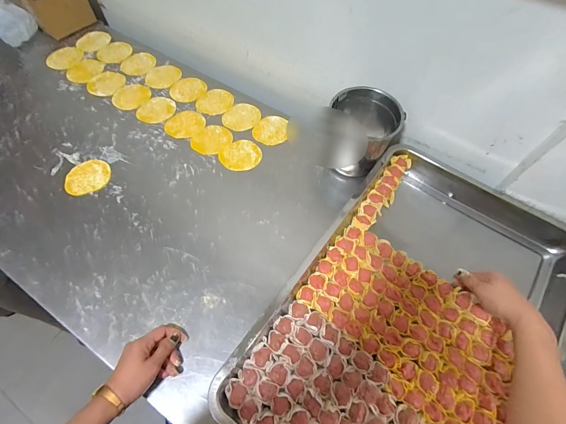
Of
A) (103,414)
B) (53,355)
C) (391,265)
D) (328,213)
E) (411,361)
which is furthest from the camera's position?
(53,355)

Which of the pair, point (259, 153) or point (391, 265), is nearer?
point (391, 265)

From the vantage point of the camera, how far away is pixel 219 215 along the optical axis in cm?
61.0

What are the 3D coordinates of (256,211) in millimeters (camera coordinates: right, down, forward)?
(-52, -1, 614)

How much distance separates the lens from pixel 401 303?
0.508m

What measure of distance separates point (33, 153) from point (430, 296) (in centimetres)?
81.9

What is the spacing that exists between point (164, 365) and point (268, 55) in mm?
661

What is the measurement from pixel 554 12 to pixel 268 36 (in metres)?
0.511

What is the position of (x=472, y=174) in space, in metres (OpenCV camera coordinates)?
(0.377, -0.074, 0.625)

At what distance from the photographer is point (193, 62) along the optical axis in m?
0.781

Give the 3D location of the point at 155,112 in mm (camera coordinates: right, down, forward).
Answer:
(-296, -231, 729)

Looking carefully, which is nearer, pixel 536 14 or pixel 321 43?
pixel 536 14

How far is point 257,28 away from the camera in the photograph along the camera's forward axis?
0.709 meters

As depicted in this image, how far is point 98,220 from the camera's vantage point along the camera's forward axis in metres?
0.599

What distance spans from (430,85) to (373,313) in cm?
41.0

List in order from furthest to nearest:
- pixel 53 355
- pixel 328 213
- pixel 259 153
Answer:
1. pixel 53 355
2. pixel 259 153
3. pixel 328 213

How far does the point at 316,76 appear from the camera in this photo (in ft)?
2.279

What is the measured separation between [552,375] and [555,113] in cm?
37.2

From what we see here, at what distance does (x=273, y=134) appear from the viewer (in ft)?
2.331

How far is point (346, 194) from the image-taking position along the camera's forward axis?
64.3cm

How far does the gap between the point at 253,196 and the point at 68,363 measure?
1.137 meters

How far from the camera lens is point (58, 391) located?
1190 millimetres

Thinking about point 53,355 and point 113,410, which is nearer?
point 113,410
